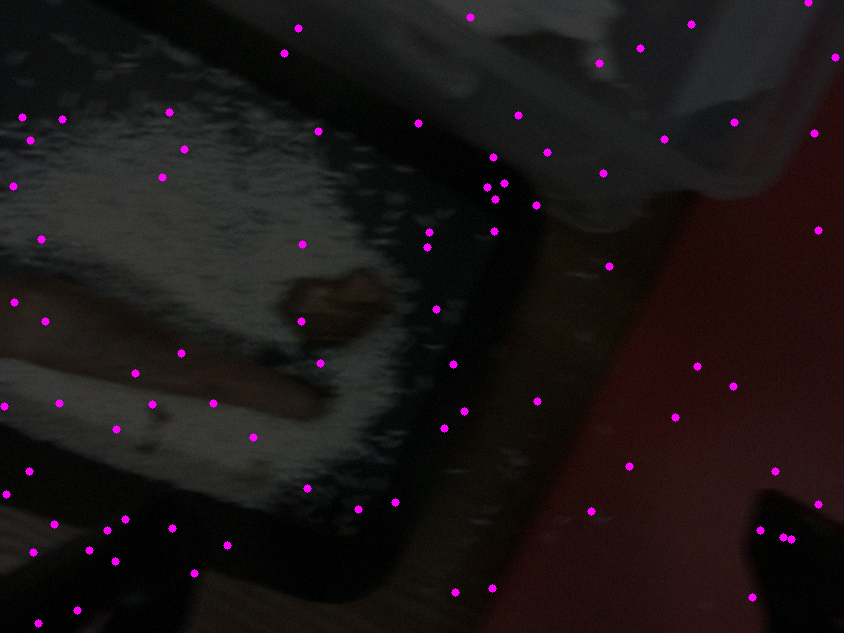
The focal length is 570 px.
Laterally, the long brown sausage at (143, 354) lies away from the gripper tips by 0.122m to the left.
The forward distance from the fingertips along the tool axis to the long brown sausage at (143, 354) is 0.112m.
